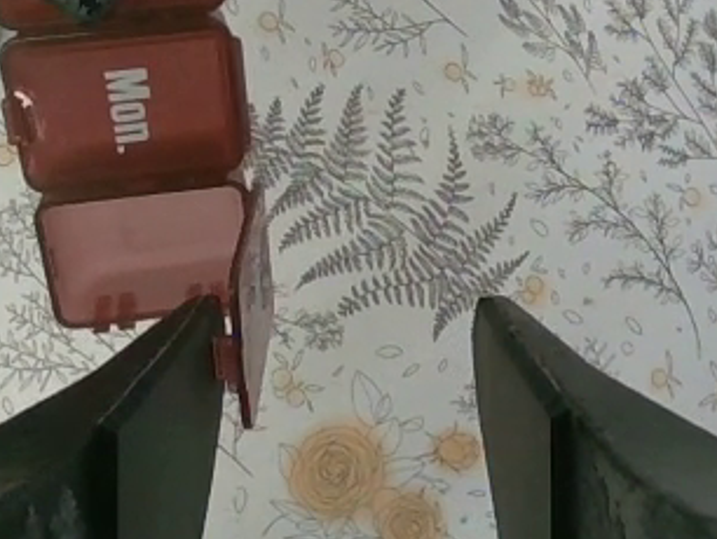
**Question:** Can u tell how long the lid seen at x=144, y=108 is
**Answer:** ~40 mm

